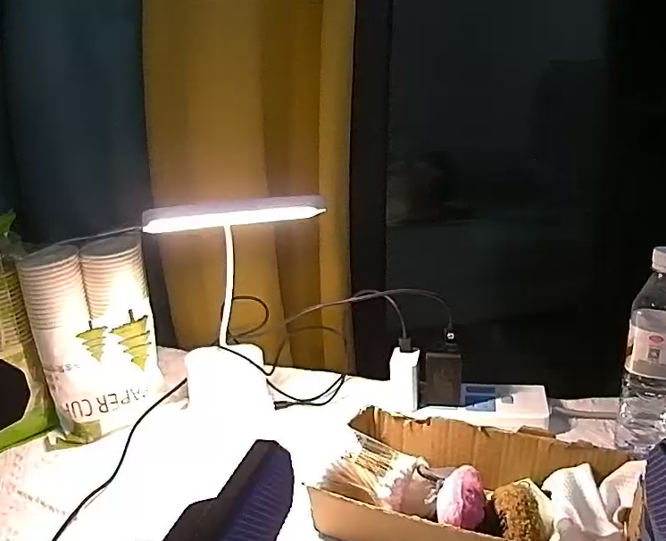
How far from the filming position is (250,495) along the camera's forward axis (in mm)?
102

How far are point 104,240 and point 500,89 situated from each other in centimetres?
71.0

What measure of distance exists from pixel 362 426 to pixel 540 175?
2.150 feet

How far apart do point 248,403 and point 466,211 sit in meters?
0.567

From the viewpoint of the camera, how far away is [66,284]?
0.540 meters

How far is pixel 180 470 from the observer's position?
0.537 meters

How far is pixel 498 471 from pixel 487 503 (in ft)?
0.308

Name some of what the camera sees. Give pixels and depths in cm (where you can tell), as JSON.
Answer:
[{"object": "pink fuzzy ball", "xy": [460, 497], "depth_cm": 36.7}, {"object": "clear plastic water bottle", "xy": [657, 348]}]

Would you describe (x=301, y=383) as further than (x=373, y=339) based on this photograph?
No

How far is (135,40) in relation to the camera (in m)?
0.703

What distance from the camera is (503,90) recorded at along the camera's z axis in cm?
92.0

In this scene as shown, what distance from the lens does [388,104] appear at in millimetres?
926

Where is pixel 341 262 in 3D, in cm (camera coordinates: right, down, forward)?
(1.2, -1.2, 79.9)

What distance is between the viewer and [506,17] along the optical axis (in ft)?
2.892

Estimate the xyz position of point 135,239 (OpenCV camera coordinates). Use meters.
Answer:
(-0.221, -0.035, 0.582)

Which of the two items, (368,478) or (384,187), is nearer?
(368,478)

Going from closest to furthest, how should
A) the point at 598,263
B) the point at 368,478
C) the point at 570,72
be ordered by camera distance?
the point at 368,478 < the point at 570,72 < the point at 598,263

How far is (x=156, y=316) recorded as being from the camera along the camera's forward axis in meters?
0.830
